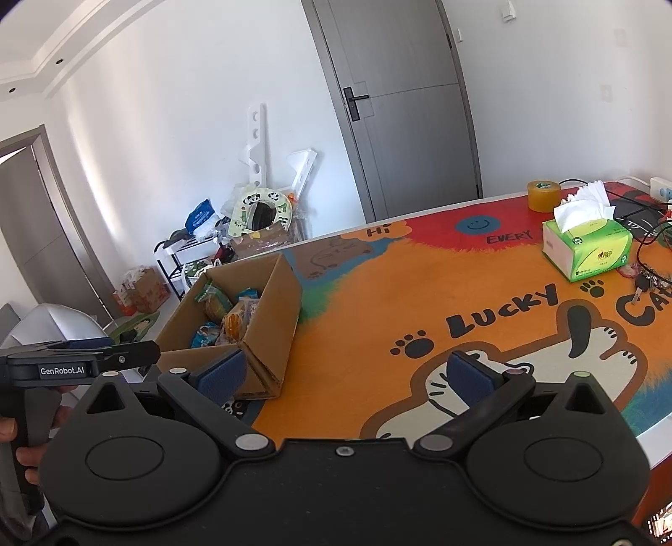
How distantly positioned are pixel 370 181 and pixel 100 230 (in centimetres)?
236.3

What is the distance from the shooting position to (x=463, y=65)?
1.52 m

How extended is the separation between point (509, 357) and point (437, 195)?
75.82 inches

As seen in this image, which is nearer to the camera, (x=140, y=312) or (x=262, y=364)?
(x=262, y=364)

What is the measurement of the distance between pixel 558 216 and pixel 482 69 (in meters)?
1.45

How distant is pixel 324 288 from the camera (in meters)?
0.54

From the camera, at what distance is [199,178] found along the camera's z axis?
1.99 m

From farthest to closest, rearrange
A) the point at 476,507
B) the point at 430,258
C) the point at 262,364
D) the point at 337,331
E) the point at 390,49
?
the point at 390,49
the point at 430,258
the point at 337,331
the point at 262,364
the point at 476,507

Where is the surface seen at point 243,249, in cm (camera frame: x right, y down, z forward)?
(-63.8, -17.7, 191.6)

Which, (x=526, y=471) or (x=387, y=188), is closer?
(x=526, y=471)

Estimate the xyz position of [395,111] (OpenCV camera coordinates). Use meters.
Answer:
(0.316, -1.044, 1.778)

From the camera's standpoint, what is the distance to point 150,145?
183.9cm

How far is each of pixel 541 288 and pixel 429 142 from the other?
1.76 m

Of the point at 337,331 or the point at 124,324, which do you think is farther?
the point at 124,324

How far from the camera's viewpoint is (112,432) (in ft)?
0.16

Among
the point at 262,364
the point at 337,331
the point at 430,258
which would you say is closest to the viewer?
the point at 262,364

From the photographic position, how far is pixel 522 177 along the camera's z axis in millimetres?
1334

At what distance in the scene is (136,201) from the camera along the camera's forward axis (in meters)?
2.06

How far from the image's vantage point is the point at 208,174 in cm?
197.7

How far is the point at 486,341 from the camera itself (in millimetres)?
341

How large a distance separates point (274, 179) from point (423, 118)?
3.475 feet

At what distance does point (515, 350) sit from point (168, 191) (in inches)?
94.52

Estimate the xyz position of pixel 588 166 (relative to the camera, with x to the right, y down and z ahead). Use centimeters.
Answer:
(82.1, -37.3, 77.4)
